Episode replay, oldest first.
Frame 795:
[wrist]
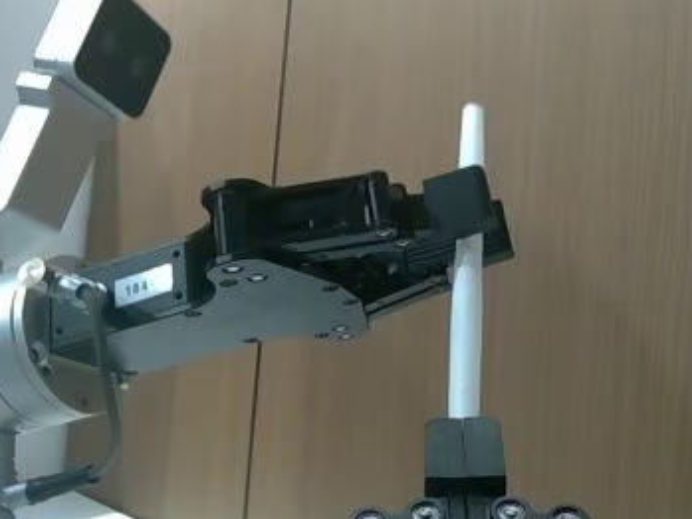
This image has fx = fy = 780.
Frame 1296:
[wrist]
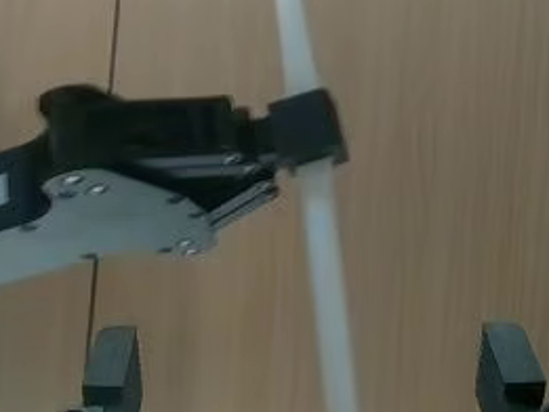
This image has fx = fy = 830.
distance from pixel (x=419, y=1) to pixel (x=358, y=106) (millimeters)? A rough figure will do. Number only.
87

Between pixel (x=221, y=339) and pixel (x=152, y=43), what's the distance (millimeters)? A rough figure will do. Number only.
274

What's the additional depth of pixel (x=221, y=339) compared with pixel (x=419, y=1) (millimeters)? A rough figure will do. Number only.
109

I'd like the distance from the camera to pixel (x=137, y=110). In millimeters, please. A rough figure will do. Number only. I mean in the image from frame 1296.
286

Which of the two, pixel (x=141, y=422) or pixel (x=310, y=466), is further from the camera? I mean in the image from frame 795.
pixel (x=141, y=422)

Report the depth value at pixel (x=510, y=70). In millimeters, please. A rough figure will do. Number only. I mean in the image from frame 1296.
534

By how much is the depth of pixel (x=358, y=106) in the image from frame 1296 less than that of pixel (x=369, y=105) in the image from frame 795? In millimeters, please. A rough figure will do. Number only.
102

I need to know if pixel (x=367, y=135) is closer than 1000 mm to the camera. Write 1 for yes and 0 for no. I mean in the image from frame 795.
1

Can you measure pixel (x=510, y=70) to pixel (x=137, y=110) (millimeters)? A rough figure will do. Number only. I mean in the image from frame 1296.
323

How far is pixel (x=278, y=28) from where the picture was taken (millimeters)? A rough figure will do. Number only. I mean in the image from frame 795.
802

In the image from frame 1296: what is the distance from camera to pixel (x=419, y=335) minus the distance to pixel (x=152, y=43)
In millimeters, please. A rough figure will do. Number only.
-174

